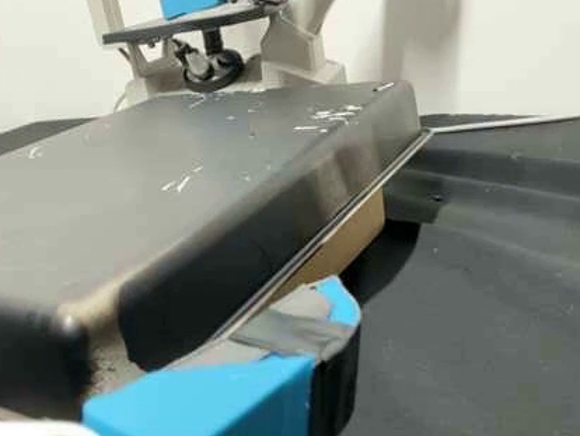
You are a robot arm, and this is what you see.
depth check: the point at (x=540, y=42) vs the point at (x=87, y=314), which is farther the point at (x=540, y=42)
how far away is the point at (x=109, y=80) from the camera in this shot 105 cm
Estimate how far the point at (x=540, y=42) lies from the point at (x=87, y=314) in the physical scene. 61 cm
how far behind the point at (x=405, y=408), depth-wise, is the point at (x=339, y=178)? 6 cm
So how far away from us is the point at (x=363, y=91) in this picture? 45 cm
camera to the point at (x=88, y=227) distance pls 27 cm
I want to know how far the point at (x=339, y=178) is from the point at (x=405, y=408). 13 cm
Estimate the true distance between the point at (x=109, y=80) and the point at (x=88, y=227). 84 cm
